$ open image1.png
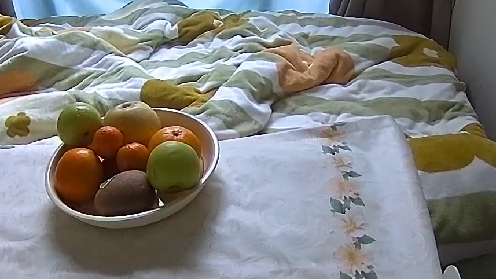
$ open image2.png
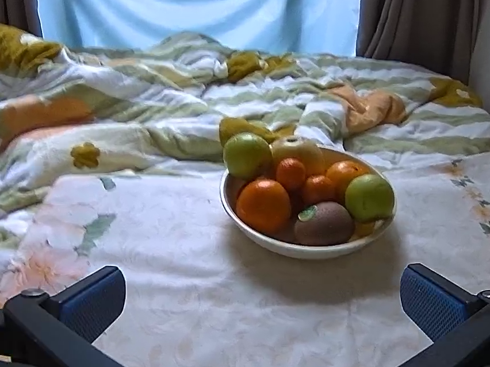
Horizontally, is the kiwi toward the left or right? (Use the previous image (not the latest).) left
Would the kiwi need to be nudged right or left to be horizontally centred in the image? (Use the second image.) left
